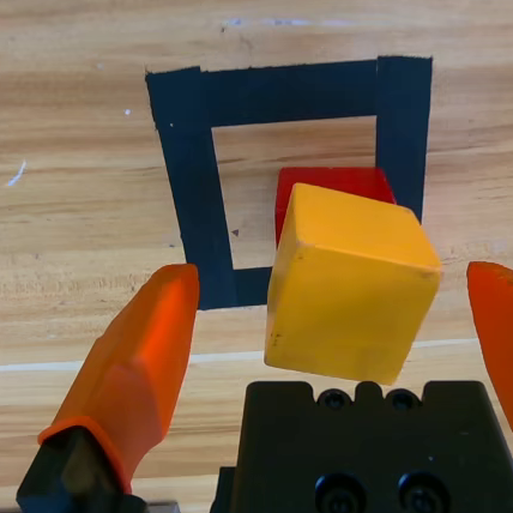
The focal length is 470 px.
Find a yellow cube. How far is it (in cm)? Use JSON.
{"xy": [356, 270], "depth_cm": 11.5}
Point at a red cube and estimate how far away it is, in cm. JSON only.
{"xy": [367, 182], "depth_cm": 17.6}
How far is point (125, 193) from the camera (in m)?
0.187
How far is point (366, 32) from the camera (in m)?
0.162
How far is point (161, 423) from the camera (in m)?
0.110
